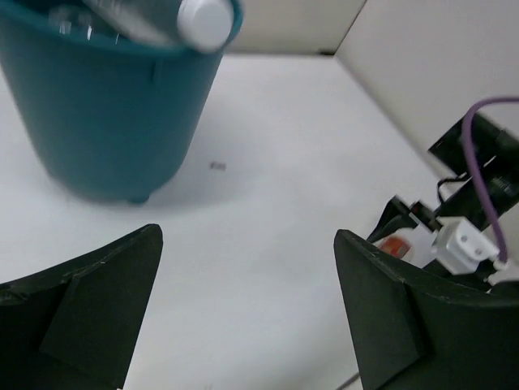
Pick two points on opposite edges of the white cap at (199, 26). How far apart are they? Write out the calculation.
Real span ≈ 4.3 cm
Edges: (178, 26), (232, 26)
Apparent span = 232 − 178 = 54 px
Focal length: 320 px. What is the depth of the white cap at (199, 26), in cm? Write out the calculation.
Distance = focal length × real span / apparent span = 320 × 4.3 / 54 = 25.5 cm
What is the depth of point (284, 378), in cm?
40.2
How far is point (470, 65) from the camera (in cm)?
70.8
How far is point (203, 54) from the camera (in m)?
0.271
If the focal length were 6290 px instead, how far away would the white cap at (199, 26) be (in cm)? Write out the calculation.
Distance = focal length × real span / apparent span = 6290 × 4.3 / 54 = 500.9 cm
